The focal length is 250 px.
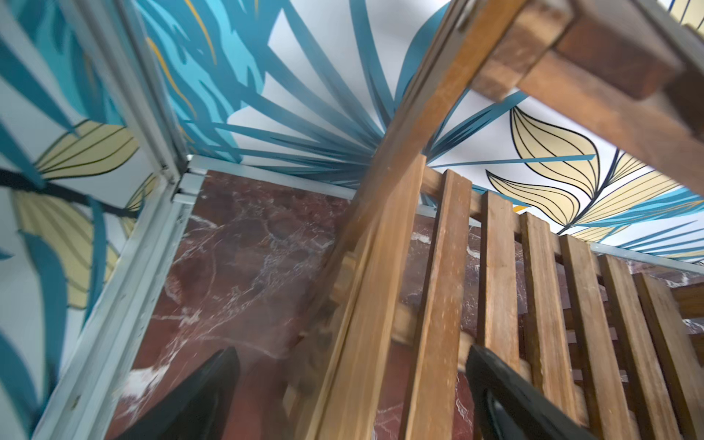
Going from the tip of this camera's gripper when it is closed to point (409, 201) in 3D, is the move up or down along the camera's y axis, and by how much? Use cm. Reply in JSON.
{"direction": "up", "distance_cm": 6.1}

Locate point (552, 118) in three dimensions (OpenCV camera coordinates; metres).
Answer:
(0.223, -0.104, 0.273)

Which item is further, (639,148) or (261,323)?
(261,323)

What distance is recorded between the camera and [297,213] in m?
0.316

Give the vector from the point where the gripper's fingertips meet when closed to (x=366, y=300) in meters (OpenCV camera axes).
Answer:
(0.007, -0.011, 0.031)

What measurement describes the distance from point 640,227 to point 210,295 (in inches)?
28.76

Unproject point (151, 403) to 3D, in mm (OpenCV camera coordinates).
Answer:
(-163, 141, 200)

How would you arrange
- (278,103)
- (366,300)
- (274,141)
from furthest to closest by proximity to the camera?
(274,141)
(278,103)
(366,300)

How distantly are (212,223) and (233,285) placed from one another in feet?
0.238

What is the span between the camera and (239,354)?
0.232 metres

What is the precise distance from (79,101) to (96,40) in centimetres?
4.7

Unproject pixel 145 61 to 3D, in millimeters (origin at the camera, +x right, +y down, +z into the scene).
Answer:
(-186, -133, 220)

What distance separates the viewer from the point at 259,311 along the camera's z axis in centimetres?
25.3

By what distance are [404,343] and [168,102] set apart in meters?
0.316

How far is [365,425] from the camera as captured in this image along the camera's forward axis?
0.108 meters

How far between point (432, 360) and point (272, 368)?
16.9 cm

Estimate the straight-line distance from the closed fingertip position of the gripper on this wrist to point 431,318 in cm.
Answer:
6.5

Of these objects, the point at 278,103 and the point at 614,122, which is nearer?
the point at 614,122

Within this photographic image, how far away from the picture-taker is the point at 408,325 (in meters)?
0.141

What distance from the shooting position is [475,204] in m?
0.205

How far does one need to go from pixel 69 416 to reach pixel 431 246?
32.6cm

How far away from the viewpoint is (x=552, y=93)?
62mm

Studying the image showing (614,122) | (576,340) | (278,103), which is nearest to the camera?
(614,122)

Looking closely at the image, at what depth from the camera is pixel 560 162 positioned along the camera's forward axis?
32.8 cm

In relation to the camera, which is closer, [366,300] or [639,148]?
[639,148]

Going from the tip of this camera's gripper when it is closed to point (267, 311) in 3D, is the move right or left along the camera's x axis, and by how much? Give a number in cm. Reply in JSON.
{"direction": "left", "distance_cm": 8.8}

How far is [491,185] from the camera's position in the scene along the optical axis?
370mm
